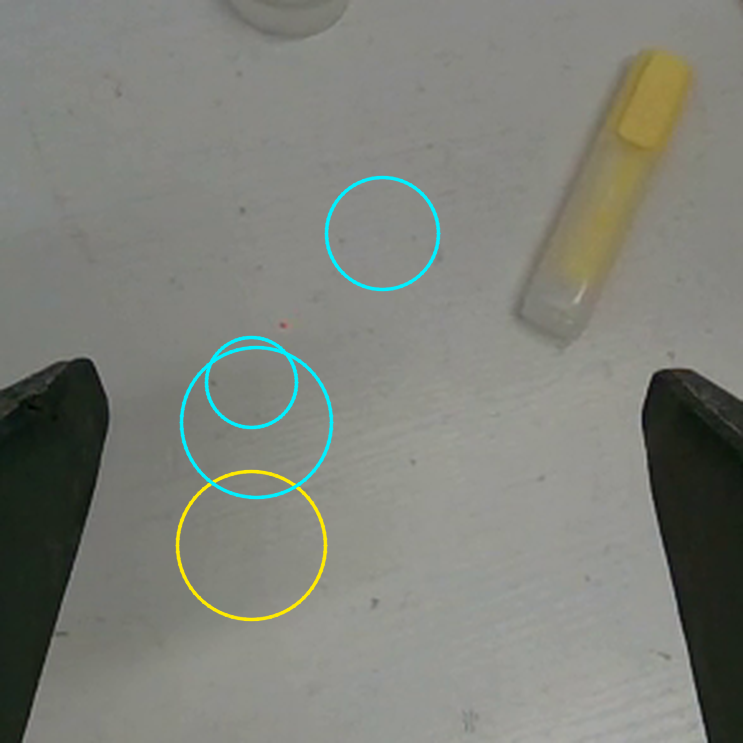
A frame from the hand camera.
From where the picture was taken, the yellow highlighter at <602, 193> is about 35.0 centimeters away.
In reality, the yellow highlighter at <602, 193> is 2.6 centimeters wide.
